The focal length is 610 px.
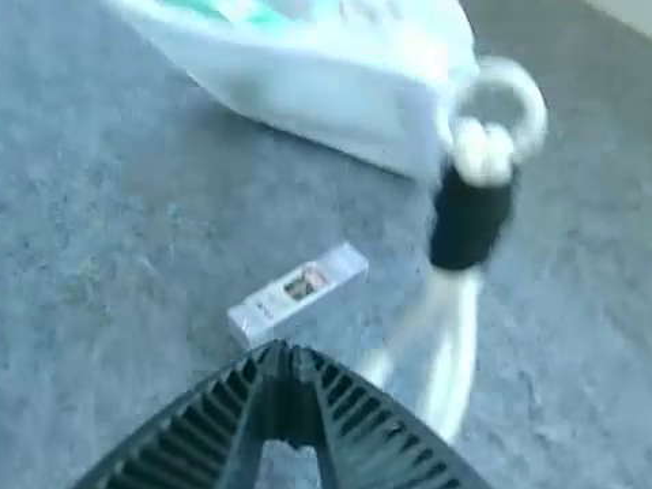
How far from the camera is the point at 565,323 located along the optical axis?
25.8 centimetres

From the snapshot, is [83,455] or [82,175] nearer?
[83,455]

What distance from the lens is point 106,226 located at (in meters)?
0.27

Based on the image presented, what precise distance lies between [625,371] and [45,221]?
0.25 m

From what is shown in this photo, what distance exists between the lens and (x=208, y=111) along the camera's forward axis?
1.097 feet

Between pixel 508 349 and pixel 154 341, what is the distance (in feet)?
0.46

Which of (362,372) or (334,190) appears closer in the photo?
(362,372)

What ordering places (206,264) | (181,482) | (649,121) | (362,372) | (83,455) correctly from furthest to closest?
(649,121) → (206,264) → (362,372) → (83,455) → (181,482)

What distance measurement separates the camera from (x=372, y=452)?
0.314ft

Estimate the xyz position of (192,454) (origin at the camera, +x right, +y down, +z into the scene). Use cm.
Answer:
(-2.0, 3.2, 9.4)

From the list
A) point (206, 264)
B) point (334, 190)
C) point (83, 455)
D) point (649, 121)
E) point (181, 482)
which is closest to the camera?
point (181, 482)

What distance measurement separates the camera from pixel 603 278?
10.93 inches

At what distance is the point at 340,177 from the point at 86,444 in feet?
0.55

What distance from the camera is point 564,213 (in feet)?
1.00

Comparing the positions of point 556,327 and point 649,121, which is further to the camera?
point 649,121

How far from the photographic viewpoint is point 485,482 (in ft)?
0.29

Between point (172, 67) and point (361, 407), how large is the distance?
0.30m

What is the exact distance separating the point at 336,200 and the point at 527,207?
9.6 centimetres

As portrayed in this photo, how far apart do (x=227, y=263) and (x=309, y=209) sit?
0.05 metres

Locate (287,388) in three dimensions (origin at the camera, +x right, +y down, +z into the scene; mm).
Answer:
(-7, 28, 121)

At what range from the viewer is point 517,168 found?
32.4cm

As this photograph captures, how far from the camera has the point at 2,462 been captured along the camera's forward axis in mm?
200

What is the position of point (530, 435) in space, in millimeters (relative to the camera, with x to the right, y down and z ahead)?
(74, 69, 222)
